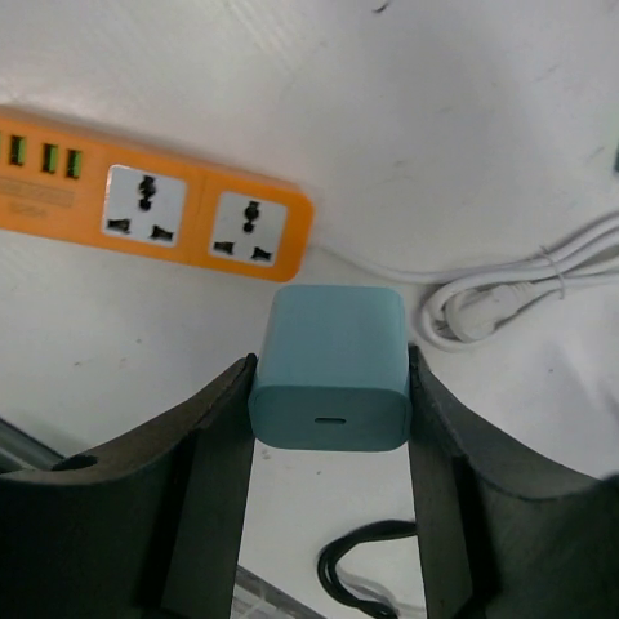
Q1. Compared with the orange power strip, is the teal charger further right or left in the photo?
A1. right

Q2. Is the teal charger closer to the camera than the orange power strip? Answer closer if so, farther if not.
A2. closer

Q3. To land on the orange power strip, should the teal charger move up or down on screen?
A3. up

Q4. Is the teal charger too wide to fit between gripper fingers that open to 62 mm? Write 1 for yes and 0 for no.
A4. 0

